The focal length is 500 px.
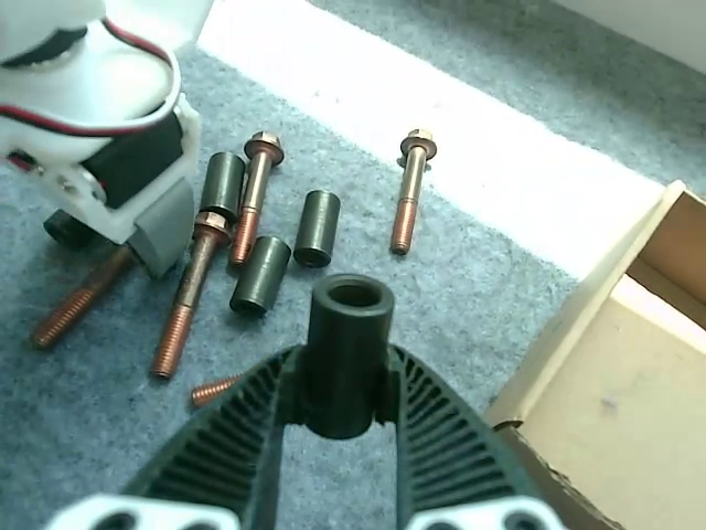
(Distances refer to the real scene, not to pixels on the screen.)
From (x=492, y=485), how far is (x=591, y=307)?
0.124m

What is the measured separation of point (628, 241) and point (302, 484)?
0.561 feet

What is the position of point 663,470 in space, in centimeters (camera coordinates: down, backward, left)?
(8.7, -21.1, -12.6)

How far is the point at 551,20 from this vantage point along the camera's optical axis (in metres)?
0.379

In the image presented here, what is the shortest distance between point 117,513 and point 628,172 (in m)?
0.319

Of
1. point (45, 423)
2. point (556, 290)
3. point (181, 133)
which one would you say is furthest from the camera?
point (556, 290)

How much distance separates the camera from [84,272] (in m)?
0.216

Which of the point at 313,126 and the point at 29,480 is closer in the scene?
the point at 29,480

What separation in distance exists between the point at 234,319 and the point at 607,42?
346 millimetres

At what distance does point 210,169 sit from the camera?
0.239 metres

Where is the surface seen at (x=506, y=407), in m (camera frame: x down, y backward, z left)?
(0.050, -0.177, -0.050)

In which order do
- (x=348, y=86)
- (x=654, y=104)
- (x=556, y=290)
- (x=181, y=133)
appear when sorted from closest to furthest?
1. (x=181, y=133)
2. (x=556, y=290)
3. (x=348, y=86)
4. (x=654, y=104)

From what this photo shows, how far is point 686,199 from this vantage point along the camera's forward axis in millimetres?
232

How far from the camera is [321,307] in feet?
0.344

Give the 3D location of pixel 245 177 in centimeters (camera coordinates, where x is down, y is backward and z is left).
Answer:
(-4.5, -25.2, 6.1)

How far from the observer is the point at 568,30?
0.376 m

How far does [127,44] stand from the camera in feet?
0.465

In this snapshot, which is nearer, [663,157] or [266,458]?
[266,458]

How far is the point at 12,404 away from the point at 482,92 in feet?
0.976

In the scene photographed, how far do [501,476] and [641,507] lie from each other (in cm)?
16.0

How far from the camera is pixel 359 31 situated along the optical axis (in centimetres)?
33.4

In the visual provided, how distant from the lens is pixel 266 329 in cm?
21.5

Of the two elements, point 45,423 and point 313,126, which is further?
point 313,126
